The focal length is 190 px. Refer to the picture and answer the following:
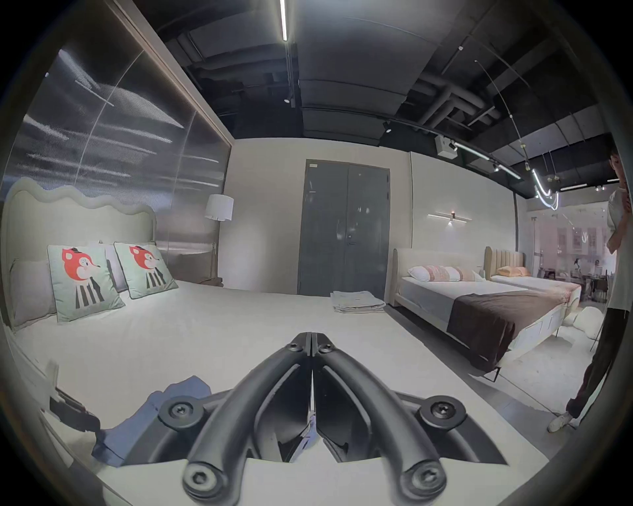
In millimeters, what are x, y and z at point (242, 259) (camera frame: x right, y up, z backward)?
(-1190, -82, -2859)

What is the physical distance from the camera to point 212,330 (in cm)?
62.6

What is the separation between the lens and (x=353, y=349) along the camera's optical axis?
604 mm

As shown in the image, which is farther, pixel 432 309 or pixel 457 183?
pixel 457 183

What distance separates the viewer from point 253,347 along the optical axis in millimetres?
563

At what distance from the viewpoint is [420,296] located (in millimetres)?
2044

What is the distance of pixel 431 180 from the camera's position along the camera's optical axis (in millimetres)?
2903

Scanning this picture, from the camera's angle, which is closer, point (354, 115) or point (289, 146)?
point (354, 115)

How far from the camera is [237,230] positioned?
9.349 feet

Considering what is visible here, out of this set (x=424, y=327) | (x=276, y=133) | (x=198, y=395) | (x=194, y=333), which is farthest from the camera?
(x=276, y=133)

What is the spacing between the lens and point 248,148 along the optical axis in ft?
9.305

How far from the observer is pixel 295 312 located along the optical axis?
3.149 ft

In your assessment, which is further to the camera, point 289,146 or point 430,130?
point 289,146

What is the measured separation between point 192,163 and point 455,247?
4487mm

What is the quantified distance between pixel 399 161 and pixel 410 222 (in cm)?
114.5

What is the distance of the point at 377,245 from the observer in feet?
9.630

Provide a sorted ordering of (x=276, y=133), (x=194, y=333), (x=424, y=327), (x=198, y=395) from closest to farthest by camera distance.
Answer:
(x=198, y=395) < (x=194, y=333) < (x=424, y=327) < (x=276, y=133)

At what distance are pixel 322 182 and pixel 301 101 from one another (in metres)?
1.317

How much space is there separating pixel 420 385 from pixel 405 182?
3.279m

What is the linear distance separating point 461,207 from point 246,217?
4046 millimetres

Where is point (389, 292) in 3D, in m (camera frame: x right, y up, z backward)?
(1.220, -0.639, -2.920)

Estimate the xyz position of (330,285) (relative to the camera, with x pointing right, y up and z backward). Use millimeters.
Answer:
(227, -505, -2932)

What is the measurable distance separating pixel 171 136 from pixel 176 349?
2.140 meters
